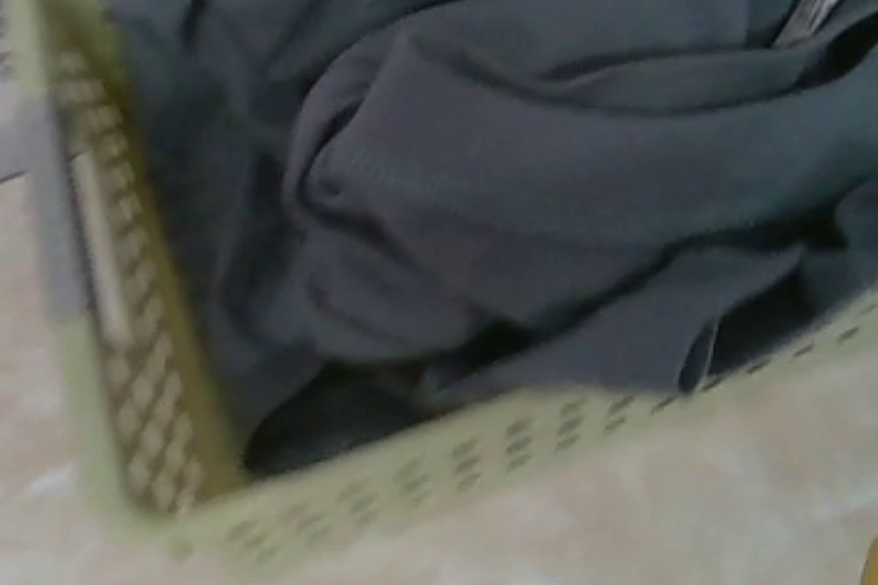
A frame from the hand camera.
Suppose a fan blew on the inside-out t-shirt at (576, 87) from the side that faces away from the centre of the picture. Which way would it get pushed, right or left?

left

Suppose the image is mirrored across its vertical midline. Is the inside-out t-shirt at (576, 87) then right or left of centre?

left

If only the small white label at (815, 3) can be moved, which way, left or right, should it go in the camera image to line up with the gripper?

left

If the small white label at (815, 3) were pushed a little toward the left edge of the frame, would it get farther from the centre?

no

